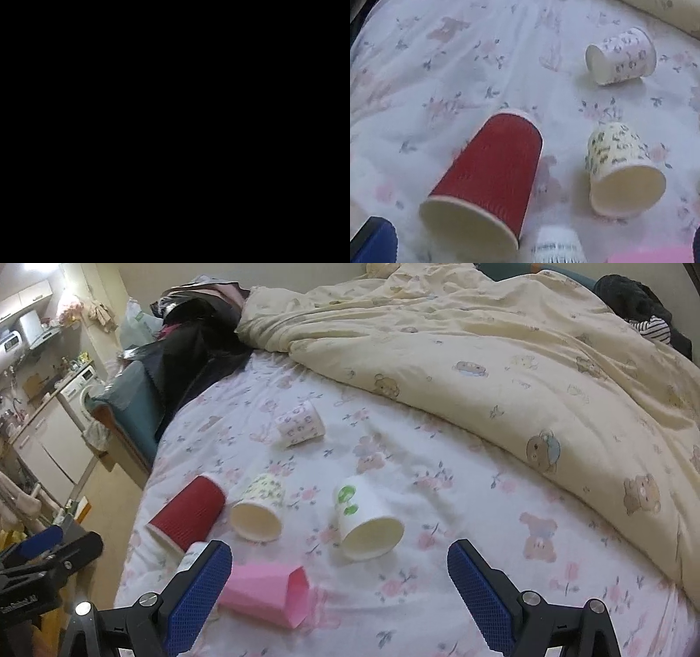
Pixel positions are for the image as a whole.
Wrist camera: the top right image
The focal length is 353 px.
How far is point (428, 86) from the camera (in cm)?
42.2
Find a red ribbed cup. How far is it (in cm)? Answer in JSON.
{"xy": [488, 198], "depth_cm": 25.4}
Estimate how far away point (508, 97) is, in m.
0.421
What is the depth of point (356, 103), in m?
0.387
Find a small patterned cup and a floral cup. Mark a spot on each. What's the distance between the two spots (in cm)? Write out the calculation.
Small patterned cup: at (622, 56), depth: about 41.9 cm
Floral cup: at (622, 169), depth: about 28.6 cm
Offset in the image plane: about 12.3 cm
Depth offset = 41.9 - 28.6 = 13.3 cm
Distance = sqrt(offset in the image plane^2 + depth offset^2) = sqrt(12.3^2 + 13.3^2) = 18.1 cm
